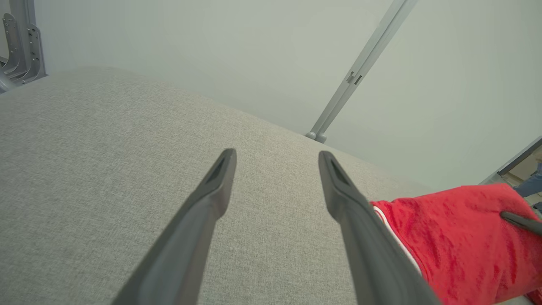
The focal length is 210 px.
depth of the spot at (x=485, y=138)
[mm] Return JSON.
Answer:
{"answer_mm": 815}
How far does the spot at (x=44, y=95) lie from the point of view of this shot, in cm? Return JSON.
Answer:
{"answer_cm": 26.0}
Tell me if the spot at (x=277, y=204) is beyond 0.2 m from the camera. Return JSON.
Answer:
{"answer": true}
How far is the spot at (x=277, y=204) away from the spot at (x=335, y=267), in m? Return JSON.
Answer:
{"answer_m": 0.097}
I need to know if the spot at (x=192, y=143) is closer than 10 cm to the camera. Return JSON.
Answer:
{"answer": false}
